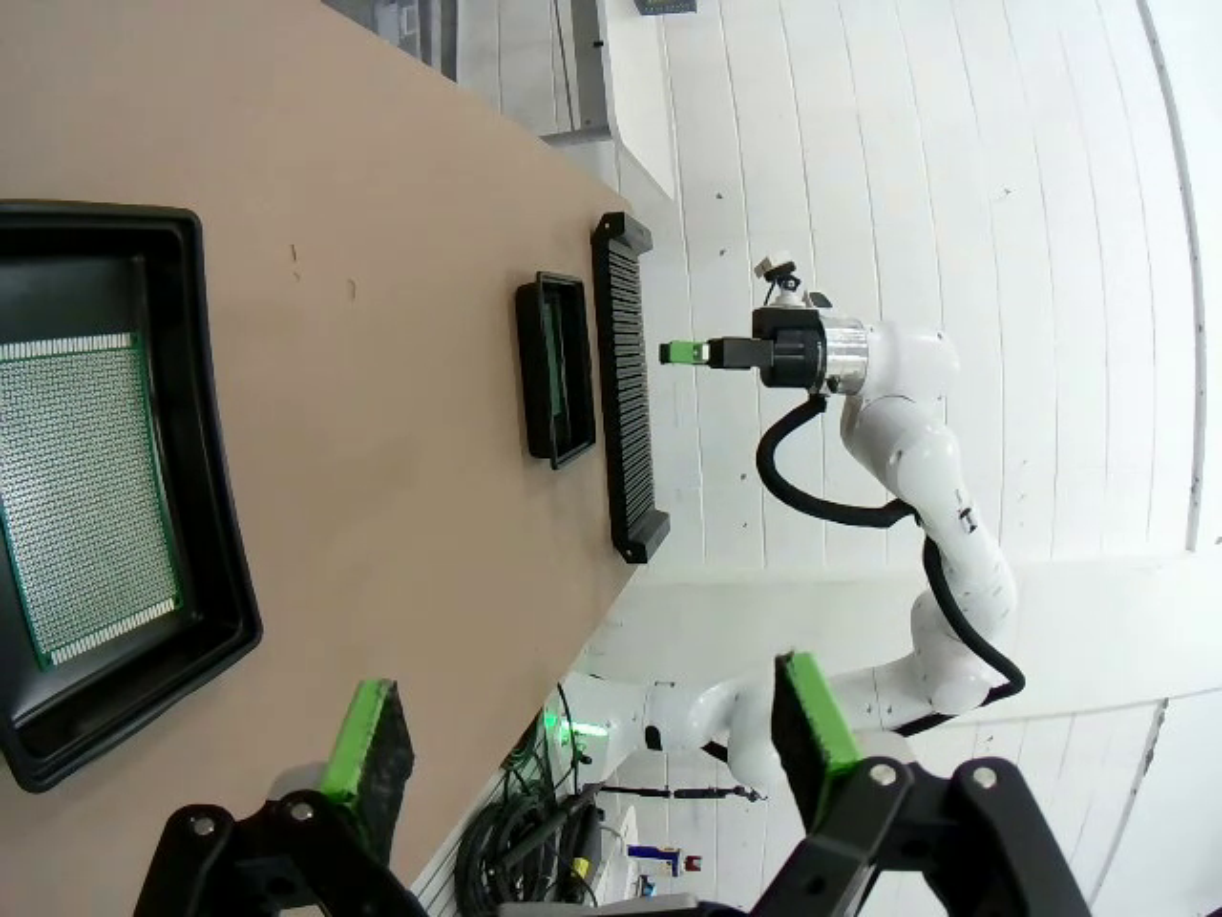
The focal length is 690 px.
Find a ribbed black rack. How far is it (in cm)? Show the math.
Location: (621, 239)
Endpoints: (619, 212), (641, 563)
Apparent span = sqrt((641 - 619)**2 + (563 - 212)**2) = 352 px
Physical span ~ 47.1 cm
Depth = focal length * physical span / apparent span = 690 * 47.1 / 352 = 92.3 cm
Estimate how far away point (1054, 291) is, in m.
1.74
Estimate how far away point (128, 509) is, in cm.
23.4
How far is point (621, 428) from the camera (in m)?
0.92
